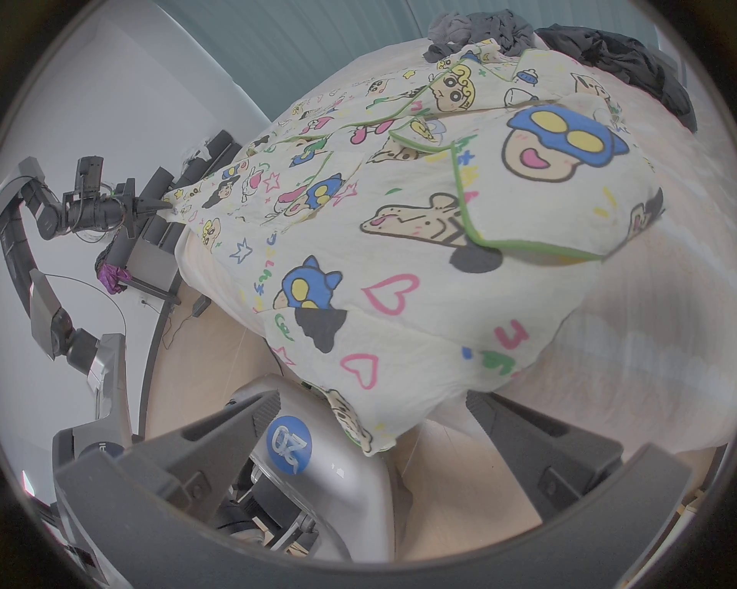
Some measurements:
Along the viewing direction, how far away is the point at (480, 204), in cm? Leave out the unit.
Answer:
6.2
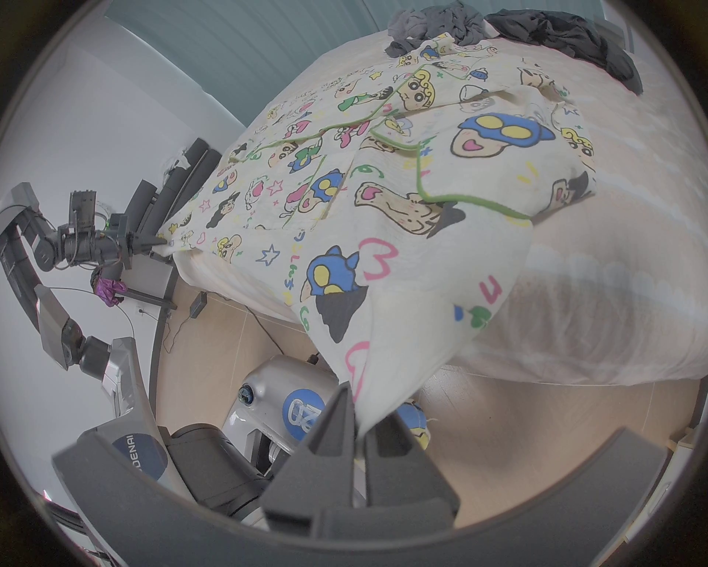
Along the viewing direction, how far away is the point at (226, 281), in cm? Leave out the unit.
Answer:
25.3
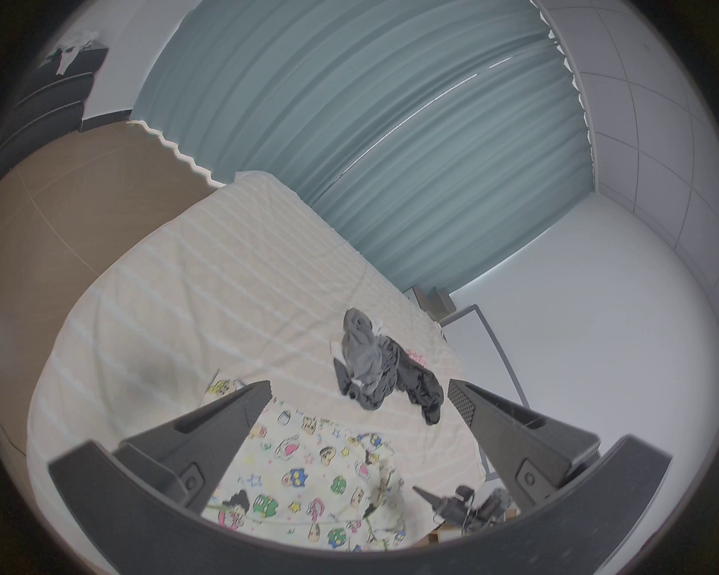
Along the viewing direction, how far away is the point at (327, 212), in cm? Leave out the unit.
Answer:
135.1
